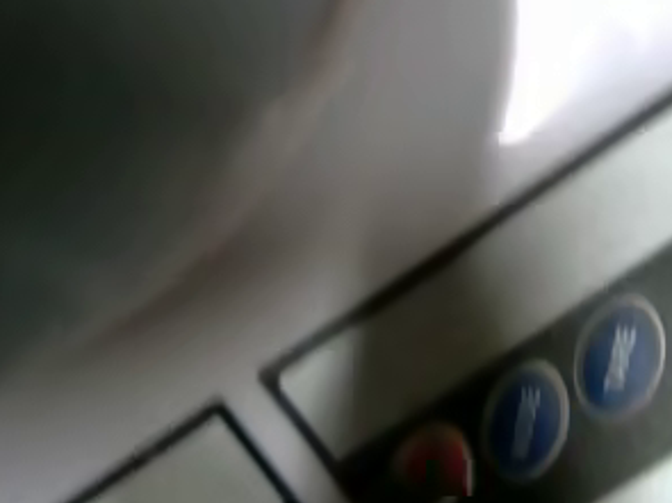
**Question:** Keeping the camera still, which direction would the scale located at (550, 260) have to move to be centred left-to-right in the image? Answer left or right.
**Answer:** Left

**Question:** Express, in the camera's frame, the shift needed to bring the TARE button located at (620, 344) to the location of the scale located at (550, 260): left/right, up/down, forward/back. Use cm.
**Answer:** 0.9 centimeters to the left, 1.1 centimeters up, 0.1 centimeters back

